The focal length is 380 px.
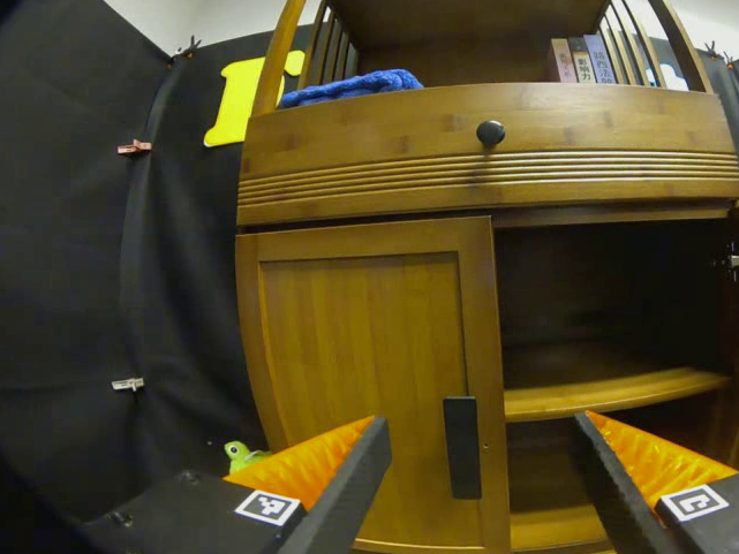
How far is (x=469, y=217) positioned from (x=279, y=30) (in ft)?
1.429

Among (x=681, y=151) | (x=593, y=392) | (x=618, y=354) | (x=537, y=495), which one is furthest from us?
(x=537, y=495)

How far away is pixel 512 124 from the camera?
313 mm

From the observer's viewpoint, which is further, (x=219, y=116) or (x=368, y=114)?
(x=219, y=116)

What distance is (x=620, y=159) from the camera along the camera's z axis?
27.6 centimetres

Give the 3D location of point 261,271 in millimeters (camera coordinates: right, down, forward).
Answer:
(-121, -5, 398)

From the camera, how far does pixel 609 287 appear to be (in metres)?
0.592

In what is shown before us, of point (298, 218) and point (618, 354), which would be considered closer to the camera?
point (298, 218)

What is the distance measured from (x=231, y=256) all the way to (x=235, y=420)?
51.8cm

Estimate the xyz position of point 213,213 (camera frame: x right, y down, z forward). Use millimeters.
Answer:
(-418, -173, 898)

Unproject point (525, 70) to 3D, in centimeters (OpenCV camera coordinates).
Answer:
(32.3, -53.6, 66.0)

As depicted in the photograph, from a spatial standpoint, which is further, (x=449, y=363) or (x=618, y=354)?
(x=618, y=354)

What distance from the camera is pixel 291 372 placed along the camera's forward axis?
398 mm

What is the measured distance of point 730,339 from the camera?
9.64 inches

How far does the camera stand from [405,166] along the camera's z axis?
1.137 ft

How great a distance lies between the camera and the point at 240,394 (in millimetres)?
930

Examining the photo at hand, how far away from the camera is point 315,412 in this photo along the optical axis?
0.394m

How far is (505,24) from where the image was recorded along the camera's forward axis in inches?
23.46

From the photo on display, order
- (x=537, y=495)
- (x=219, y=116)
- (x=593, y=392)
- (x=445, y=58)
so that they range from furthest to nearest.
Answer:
(x=219, y=116) → (x=445, y=58) → (x=537, y=495) → (x=593, y=392)

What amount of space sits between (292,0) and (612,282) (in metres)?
0.821

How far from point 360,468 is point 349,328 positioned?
0.258m

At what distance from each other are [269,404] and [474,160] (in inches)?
14.91

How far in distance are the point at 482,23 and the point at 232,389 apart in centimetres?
119.6
